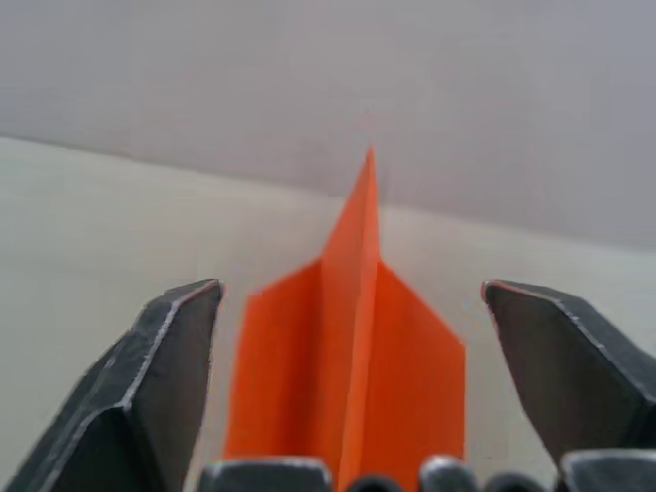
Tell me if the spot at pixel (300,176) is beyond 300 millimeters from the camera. No
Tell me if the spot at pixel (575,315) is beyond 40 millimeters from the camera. Yes
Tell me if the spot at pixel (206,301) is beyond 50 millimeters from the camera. Yes
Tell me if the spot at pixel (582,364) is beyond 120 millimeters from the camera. No
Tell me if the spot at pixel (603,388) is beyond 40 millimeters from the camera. Yes
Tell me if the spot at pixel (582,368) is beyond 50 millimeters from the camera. Yes
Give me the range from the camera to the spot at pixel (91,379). The depth is 62 millimeters.
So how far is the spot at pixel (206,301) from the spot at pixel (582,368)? I'd say 77 millimeters.
